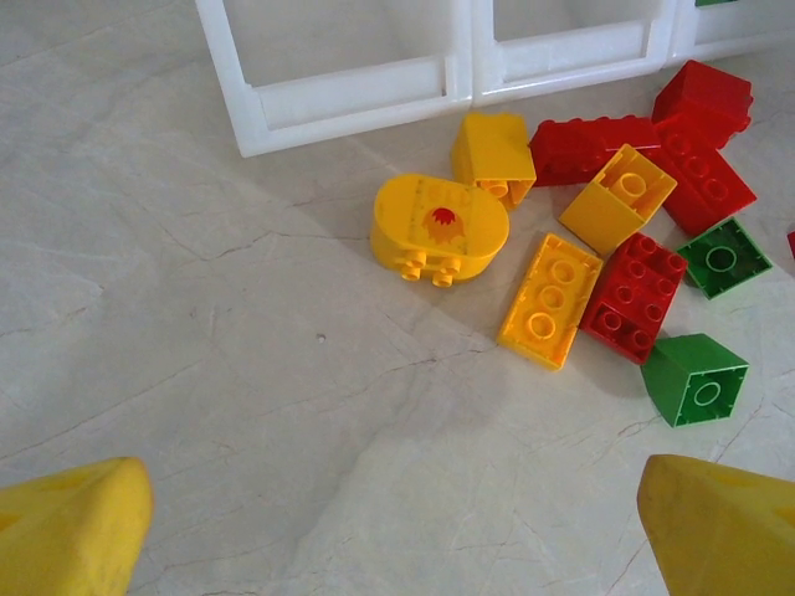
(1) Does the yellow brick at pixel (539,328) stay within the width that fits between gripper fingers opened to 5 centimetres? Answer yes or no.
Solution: yes
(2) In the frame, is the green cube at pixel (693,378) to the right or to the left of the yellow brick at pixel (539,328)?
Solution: right
